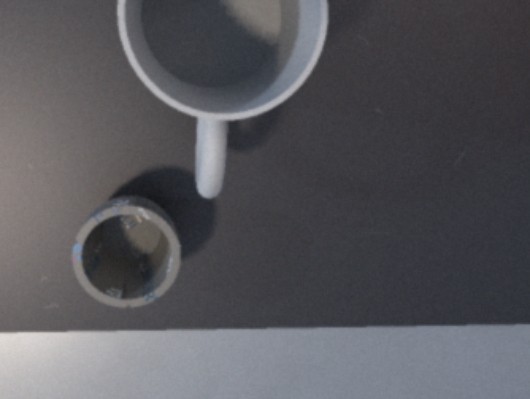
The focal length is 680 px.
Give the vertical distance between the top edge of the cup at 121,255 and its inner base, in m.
0.037

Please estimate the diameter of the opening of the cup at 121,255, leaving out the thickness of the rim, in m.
0.040

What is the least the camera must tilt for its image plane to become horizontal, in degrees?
16

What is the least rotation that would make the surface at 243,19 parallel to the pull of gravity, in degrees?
90

